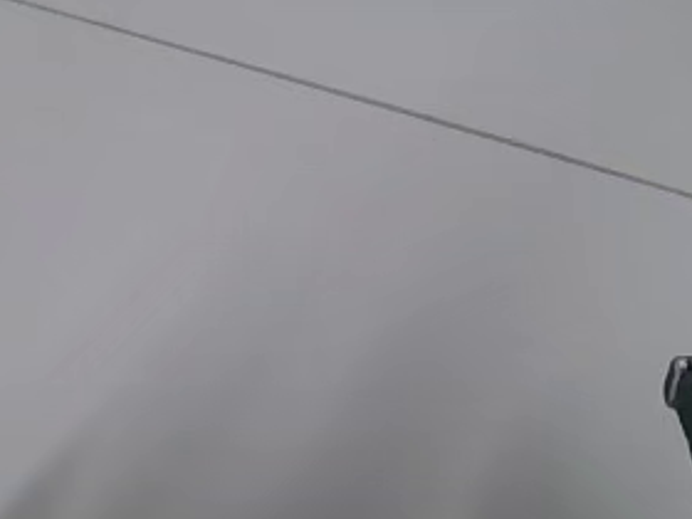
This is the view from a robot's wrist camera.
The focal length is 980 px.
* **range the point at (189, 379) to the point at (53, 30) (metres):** 0.14
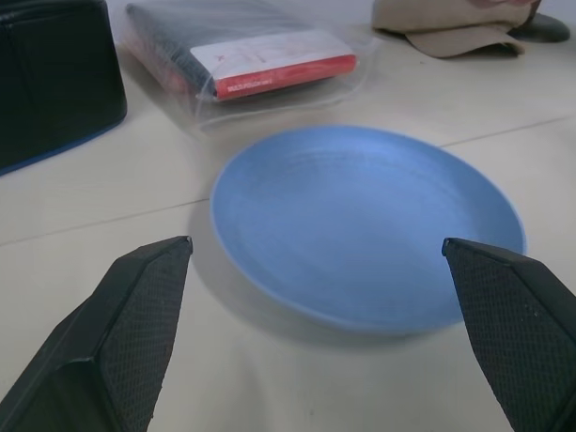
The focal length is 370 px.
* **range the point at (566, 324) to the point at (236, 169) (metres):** 0.23
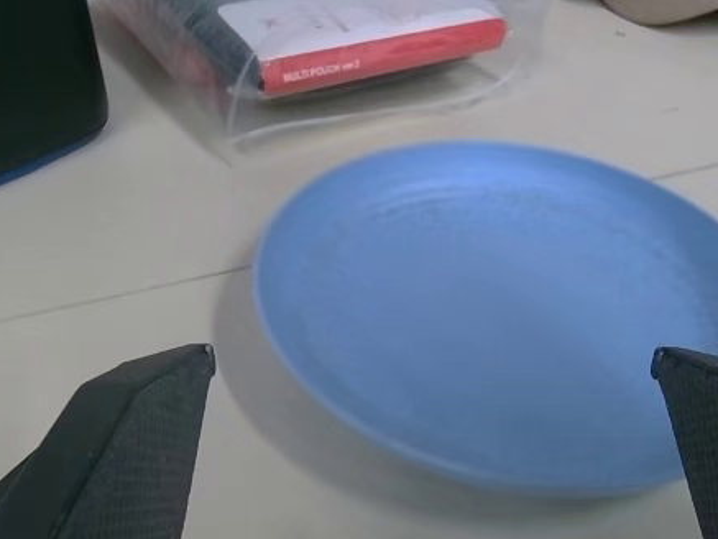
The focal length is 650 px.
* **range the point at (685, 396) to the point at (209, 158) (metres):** 0.31
